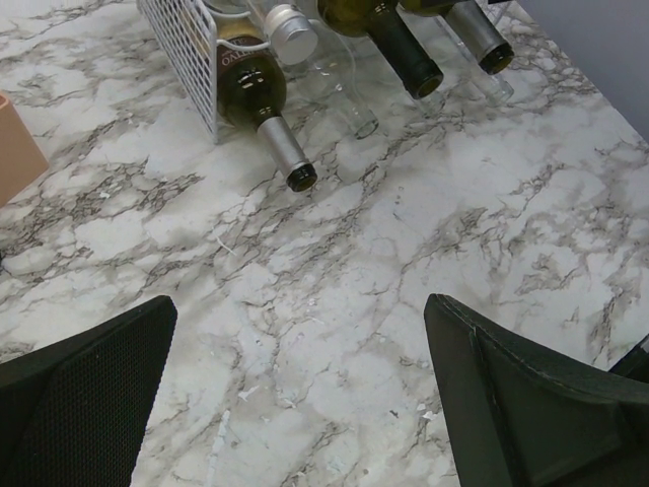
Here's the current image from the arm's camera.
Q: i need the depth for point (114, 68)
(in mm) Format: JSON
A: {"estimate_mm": 462}
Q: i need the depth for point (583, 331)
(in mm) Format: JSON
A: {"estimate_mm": 458}
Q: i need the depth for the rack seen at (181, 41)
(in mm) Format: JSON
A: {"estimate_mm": 399}
